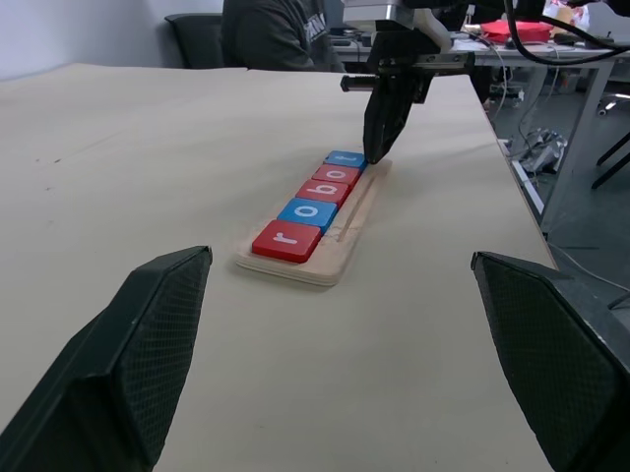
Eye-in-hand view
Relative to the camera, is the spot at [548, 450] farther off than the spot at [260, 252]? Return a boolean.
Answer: false
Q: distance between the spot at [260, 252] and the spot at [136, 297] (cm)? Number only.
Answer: 12.9
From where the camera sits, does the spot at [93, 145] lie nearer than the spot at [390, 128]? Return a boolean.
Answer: false
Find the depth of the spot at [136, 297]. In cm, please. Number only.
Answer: 6.7
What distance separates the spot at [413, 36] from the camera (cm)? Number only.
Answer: 27.2
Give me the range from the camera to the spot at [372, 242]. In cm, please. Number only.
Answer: 23.0
